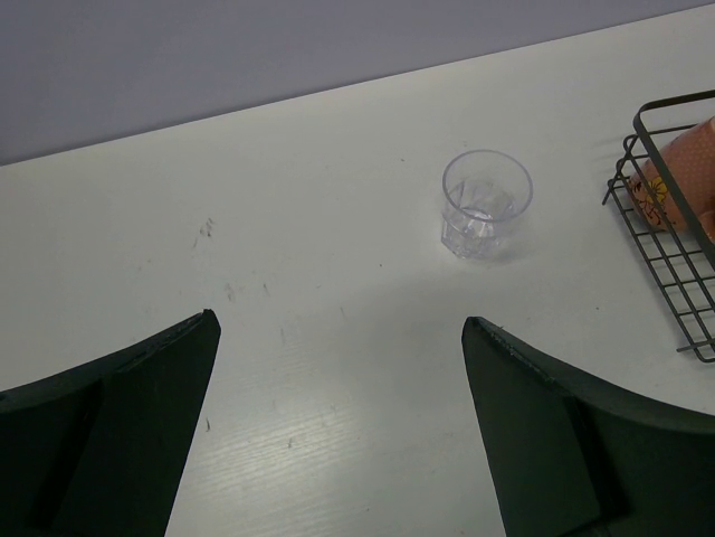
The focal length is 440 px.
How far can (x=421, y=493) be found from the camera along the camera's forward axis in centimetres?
37.3

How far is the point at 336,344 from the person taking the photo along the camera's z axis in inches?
17.13

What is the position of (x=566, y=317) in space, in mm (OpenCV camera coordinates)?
(213, 46, 438)

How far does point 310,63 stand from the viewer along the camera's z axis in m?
0.550

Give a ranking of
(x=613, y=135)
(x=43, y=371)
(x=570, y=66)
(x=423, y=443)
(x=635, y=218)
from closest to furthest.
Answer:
(x=423, y=443) < (x=43, y=371) < (x=635, y=218) < (x=613, y=135) < (x=570, y=66)

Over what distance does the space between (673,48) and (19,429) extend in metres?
0.804

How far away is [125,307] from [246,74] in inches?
12.32

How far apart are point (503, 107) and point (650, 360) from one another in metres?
0.347

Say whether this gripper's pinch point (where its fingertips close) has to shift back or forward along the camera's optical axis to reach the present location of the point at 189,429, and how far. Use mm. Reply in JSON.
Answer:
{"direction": "back", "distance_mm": 22}

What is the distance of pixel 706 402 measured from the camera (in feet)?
1.303

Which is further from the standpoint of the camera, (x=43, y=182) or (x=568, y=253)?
(x=43, y=182)

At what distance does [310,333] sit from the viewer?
0.440 meters

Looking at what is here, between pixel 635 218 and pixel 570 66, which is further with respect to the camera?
pixel 570 66

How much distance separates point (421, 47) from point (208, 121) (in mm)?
298

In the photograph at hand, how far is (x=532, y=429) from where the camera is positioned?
0.092 m

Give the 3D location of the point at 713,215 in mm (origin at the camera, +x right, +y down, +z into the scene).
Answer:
(347, -54, 419)

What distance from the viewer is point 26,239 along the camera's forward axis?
50.4 cm

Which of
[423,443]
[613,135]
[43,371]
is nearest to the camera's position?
[423,443]

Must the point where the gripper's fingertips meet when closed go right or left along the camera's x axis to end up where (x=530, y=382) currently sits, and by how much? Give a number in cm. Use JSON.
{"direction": "right", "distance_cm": 4.3}

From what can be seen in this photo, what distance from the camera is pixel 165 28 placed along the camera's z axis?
0.465m

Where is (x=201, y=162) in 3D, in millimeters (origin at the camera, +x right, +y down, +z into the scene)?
(-193, -136, 544)

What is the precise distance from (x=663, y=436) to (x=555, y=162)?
536mm

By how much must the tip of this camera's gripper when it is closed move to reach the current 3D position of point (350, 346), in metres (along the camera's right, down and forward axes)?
(0.000, 0.056, 0.284)

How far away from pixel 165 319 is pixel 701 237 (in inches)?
19.51

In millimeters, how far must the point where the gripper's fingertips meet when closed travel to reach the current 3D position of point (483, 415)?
54

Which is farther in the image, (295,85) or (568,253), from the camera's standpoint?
(295,85)

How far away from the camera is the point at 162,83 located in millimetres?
520
